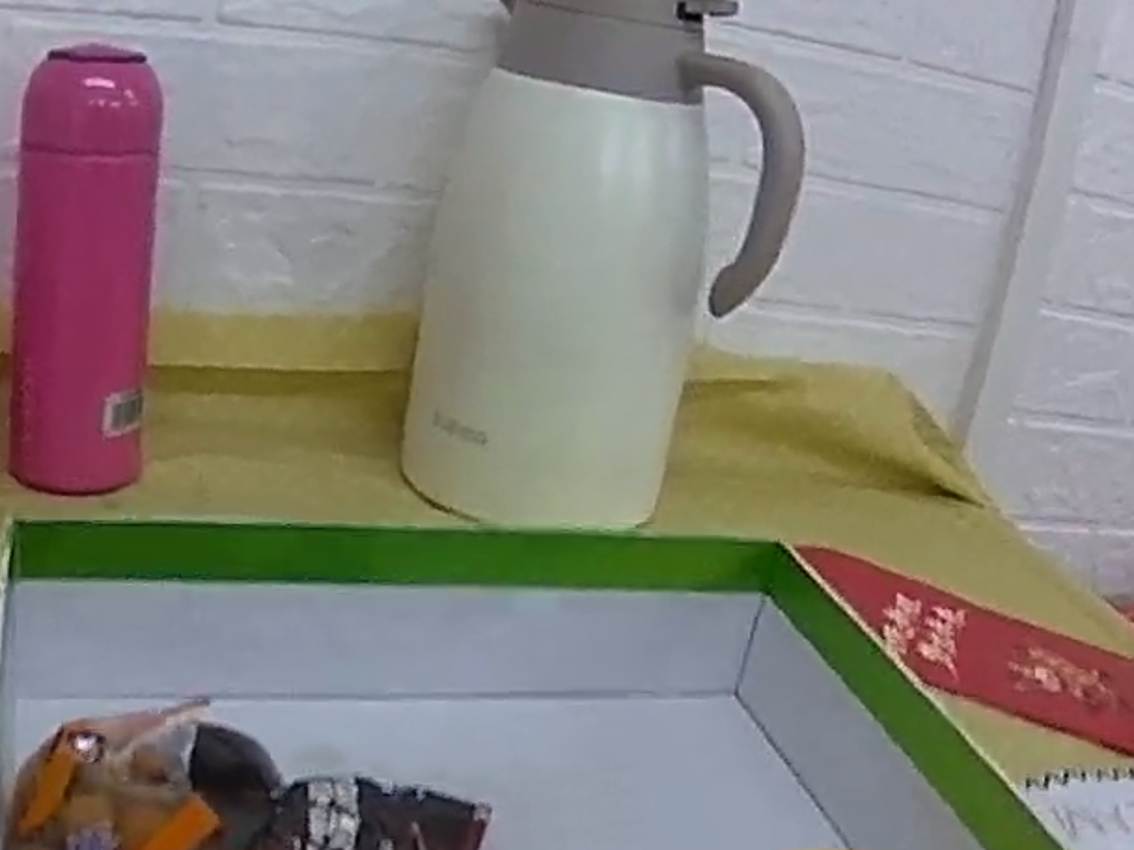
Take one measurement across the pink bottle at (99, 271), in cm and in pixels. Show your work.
Actual size ≈ 6.3 cm
Edges: (12, 266), (151, 274)
Size in pixels = √((151 - 12)² + (274 - 266)²) = 139 px
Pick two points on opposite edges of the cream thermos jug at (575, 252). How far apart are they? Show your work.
Actual size ≈ 15.2 cm
Edges: (433, 217), (750, 296)
Size in pixels = √((750 - 433)² + (296 - 217)²) = 327 px
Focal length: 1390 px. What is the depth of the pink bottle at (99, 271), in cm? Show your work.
Distance = focal length × actual size / size in pixels = 1390 × 6.3 / 139 = 63.0 cm
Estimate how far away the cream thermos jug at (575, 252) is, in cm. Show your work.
Distance = focal length × actual size / size in pixels = 1390 × 15.2 / 327 = 64.6 cm
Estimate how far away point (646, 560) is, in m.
0.50
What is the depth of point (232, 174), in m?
0.67
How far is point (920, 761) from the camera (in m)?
0.41
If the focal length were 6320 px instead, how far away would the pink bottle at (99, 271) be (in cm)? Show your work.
Distance = focal length × actual size / size in pixels = 6320 × 6.3 / 139 = 286.4 cm
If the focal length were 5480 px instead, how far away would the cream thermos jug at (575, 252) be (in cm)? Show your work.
Distance = focal length × actual size / size in pixels = 5480 × 15.2 / 327 = 254.7 cm
